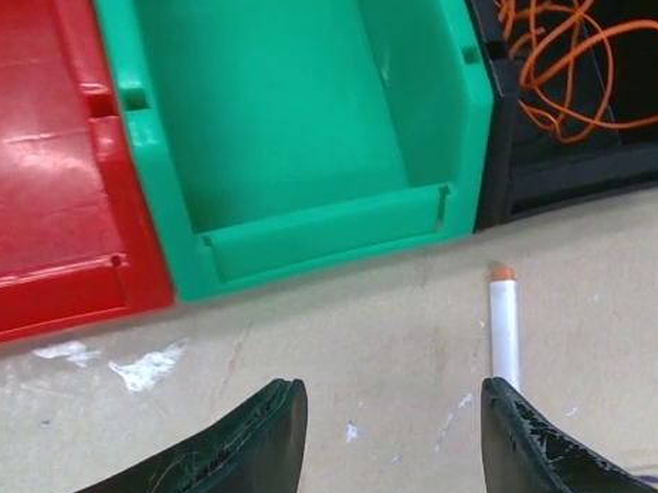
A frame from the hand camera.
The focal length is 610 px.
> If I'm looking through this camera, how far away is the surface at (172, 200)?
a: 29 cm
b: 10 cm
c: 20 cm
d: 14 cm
c
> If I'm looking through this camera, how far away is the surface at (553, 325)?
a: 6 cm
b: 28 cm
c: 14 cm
b
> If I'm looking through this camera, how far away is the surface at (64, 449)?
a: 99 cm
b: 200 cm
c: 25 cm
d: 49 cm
c
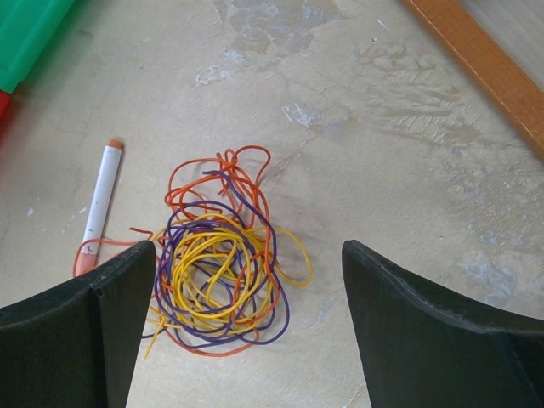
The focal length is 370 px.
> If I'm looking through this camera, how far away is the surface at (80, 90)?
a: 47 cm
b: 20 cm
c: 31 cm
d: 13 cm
c
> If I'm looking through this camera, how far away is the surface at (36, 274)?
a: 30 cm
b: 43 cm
a
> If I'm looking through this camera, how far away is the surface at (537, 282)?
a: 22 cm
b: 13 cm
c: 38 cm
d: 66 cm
a
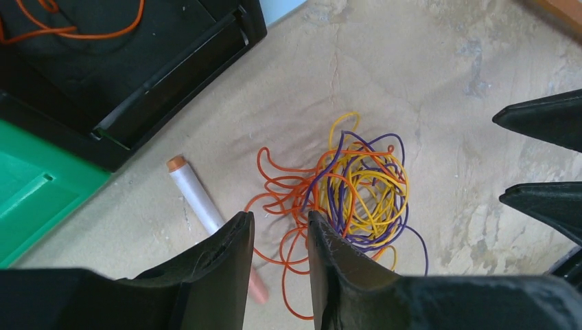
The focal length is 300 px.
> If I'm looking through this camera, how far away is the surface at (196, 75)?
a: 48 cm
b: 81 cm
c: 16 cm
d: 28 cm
c
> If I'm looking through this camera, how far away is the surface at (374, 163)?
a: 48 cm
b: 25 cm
b
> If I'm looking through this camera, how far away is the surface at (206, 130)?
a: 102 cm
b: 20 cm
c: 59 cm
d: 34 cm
b
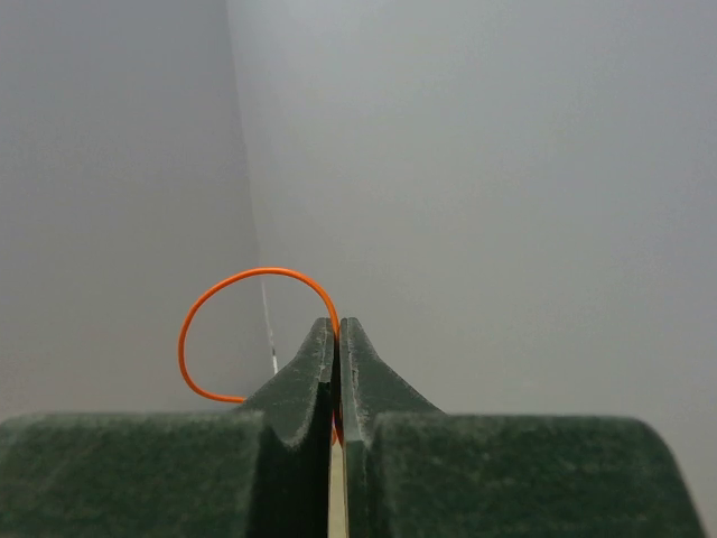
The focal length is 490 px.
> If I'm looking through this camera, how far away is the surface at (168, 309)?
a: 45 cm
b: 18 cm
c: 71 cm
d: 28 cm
c
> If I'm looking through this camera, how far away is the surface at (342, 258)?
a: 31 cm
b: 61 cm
b
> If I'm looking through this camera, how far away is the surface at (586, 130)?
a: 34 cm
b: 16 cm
a
